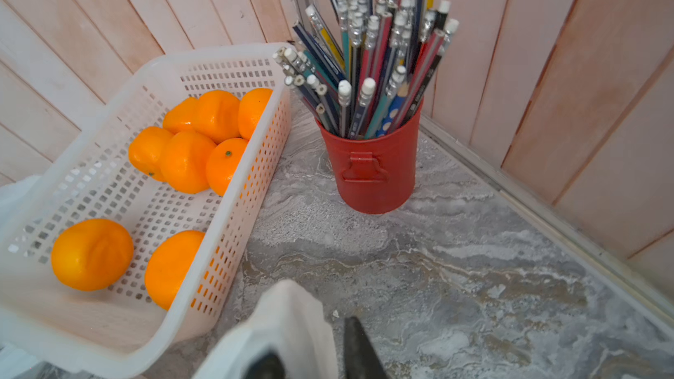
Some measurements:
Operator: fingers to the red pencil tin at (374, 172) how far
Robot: Approximately 16.9cm.
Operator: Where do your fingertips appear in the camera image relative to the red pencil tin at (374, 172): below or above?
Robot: In the camera image, the fingertips are below the red pencil tin at (374, 172).
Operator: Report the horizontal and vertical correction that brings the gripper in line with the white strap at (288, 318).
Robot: Approximately 1.1cm left and 0.4cm up.
